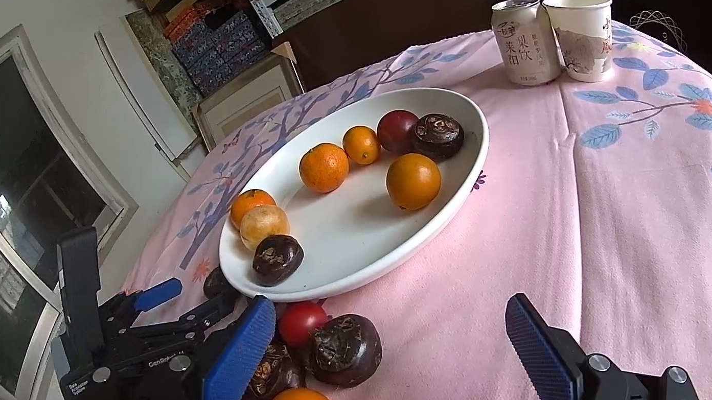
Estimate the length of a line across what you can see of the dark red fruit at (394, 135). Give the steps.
True size ≈ 3.9 cm
Edge pixels: (391, 153), (400, 109)
Size in the image = √((400 - 391)² + (153 - 109)²) = 45 px
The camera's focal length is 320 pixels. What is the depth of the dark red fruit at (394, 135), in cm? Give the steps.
Distance from the camera = focal length · true size / size in the image = 320 · 3.9 / 45 = 27.7 cm
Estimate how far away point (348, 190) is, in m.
0.280
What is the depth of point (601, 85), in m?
0.241
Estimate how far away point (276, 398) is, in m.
0.133
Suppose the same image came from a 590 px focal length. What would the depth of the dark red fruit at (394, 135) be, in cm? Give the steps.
Distance from the camera = focal length · true size / size in the image = 590 · 3.9 / 45 = 51.1 cm
